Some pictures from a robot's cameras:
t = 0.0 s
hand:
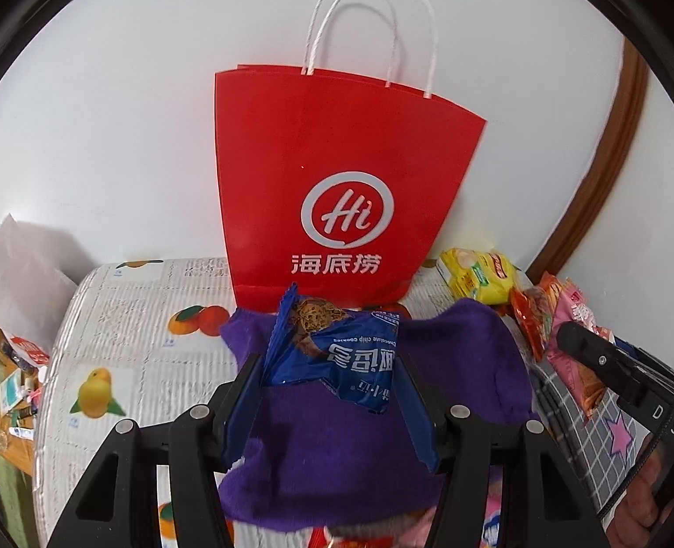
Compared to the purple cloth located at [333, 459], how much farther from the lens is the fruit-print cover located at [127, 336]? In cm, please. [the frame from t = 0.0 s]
Roughly 4.5 cm farther from the camera.
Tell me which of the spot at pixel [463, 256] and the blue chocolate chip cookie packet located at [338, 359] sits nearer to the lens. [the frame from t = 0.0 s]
I'd say the blue chocolate chip cookie packet located at [338, 359].
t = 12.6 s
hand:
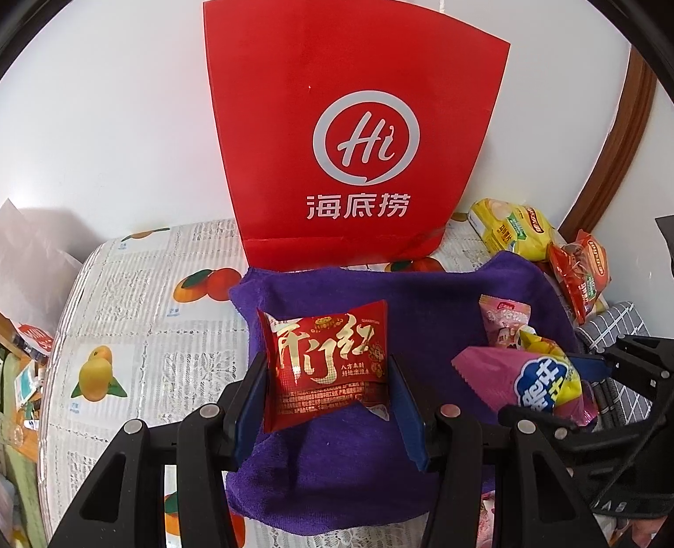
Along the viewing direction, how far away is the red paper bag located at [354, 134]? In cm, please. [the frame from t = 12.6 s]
It's about 18.2 cm away.
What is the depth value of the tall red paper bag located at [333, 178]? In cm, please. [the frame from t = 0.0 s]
The tall red paper bag located at [333, 178] sits about 21.1 cm away.
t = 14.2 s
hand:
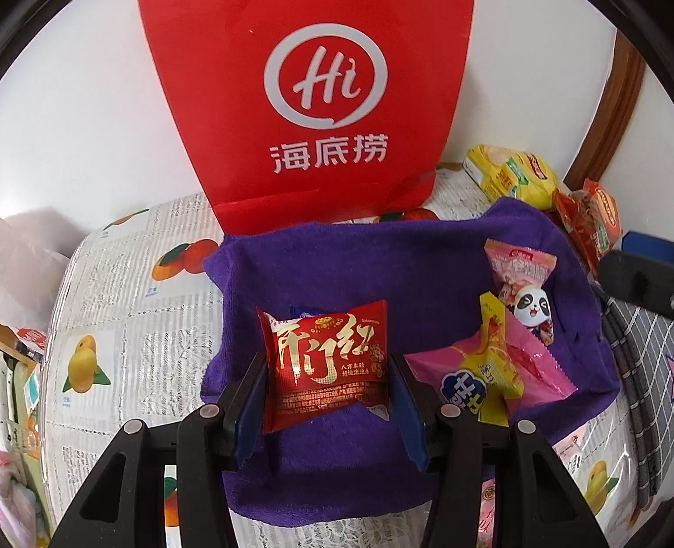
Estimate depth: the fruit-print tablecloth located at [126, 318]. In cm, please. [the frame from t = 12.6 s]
Around 23.4 cm.
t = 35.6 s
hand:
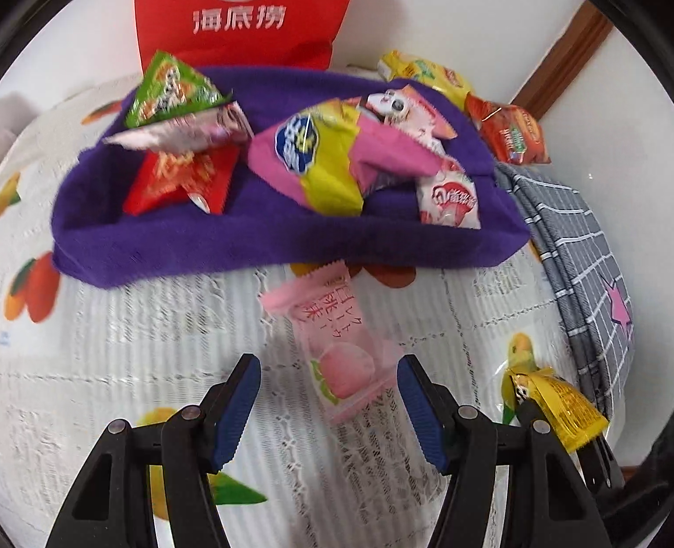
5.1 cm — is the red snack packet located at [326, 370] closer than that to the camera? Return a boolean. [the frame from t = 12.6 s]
false
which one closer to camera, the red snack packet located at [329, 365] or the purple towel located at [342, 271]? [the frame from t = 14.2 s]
Pretty sure it's the red snack packet.
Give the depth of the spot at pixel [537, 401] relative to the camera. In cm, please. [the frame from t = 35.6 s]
Close to 13.2 cm.
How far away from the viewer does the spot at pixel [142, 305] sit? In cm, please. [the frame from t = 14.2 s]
It's 22.0 cm away.
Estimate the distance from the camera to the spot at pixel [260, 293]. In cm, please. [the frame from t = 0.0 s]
That's 30.2 cm.
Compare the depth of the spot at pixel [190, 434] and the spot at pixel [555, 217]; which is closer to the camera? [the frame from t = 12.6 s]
That would be the spot at pixel [190, 434].
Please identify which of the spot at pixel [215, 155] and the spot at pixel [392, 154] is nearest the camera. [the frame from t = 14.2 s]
The spot at pixel [215, 155] is the nearer one.
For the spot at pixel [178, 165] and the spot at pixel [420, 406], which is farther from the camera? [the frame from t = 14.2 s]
Farther: the spot at pixel [178, 165]
